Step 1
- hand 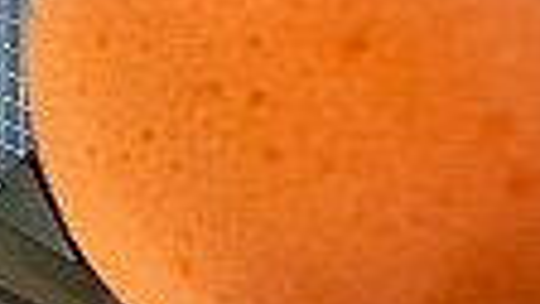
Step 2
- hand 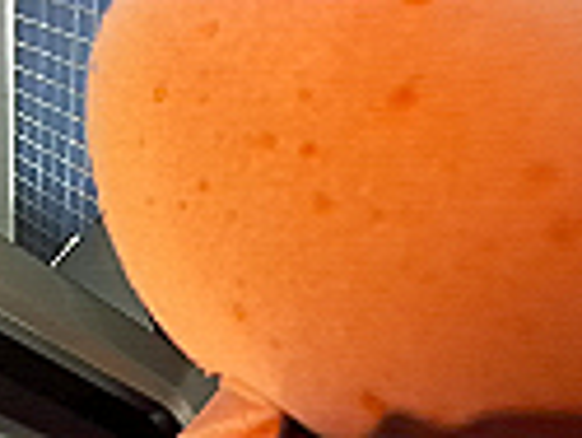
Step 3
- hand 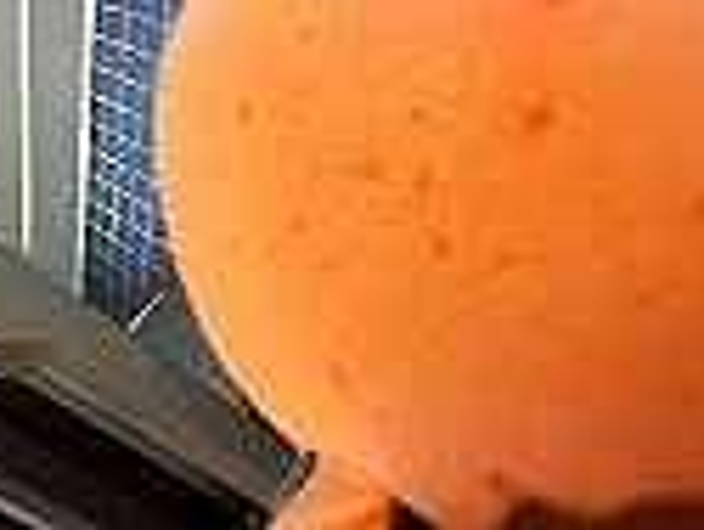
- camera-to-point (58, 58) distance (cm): 88.5
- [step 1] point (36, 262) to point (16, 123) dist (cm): 65.8
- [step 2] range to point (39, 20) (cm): 77.9
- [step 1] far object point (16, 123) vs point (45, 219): point (16, 123)
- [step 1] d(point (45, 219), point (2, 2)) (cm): 52.9
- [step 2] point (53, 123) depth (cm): 83.2
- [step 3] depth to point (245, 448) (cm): 25.9
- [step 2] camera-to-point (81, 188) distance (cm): 84.0
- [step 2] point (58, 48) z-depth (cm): 77.3
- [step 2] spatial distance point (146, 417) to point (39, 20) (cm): 84.9
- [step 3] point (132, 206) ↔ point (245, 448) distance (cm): 78.0
